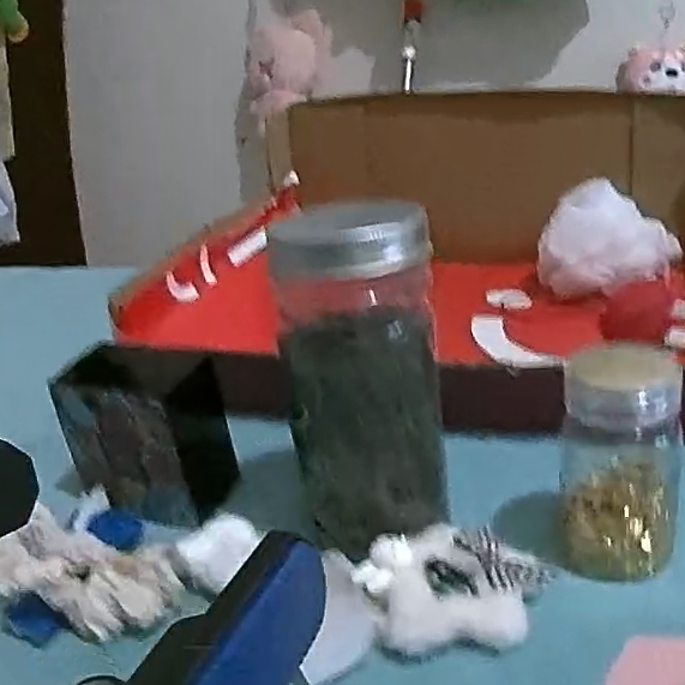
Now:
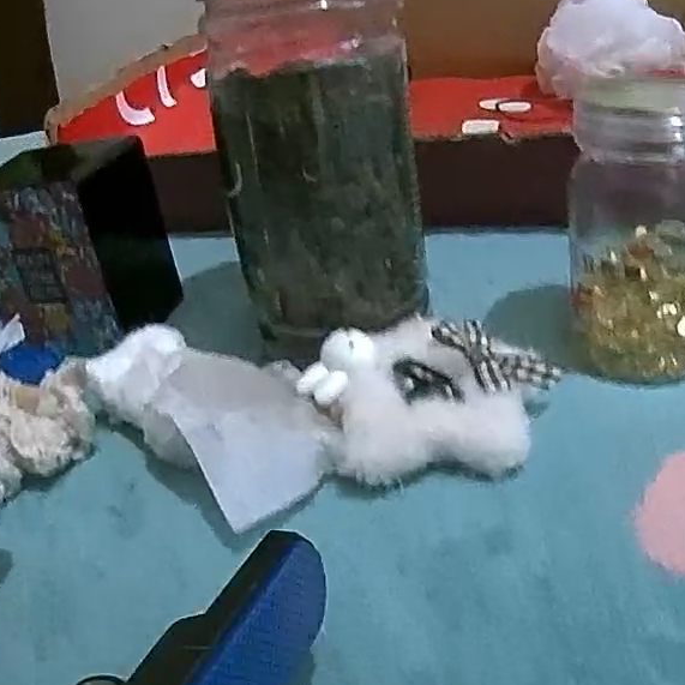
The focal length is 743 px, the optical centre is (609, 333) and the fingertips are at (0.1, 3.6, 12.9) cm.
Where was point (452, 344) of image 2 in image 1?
[469, 550]
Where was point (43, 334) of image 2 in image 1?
[122, 500]
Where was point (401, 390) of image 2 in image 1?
[431, 585]
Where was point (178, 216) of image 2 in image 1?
[229, 398]
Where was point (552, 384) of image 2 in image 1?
[544, 583]
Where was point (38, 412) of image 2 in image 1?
[139, 580]
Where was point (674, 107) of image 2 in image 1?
[640, 383]
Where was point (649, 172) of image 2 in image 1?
[617, 435]
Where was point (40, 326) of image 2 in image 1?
[119, 495]
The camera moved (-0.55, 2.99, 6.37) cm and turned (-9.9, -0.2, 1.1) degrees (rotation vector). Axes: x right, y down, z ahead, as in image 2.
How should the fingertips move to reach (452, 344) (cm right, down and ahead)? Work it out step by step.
Match in image 1: (469, 550)
Lens distortion: too large to triangulate
Depth ≈ 19.5 cm
Right of the camera = (x - centre x) × depth / focal length = (452 - 609) × 19.5 / 743 = -4.1 cm
Down from the camera = (y - centre y) × depth / focal length = (344 - 333) × 19.5 / 743 = 0.3 cm
Offset = (right, down, depth) - fingertips = (-4.1, 0.3, 19.5) - (0.1, 3.6, 12.9) = (-4.2, -3.3, 6.6) cm
Between the fingers? no
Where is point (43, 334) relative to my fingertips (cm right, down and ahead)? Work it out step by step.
Match in image 1: (122, 500)
Lens distortion: too large to triangulate
Depth ≈ 21.0 cm
Right of the camera ≈ -20.3 cm
Down from the camera ≈ 0.0 cm
Offset = (right, down, depth) - fingertips = (-20.3, 0.0, 21.0) - (0.1, 3.6, 12.9) = (-20.4, -3.6, 8.1) cm
Between the fingers? no
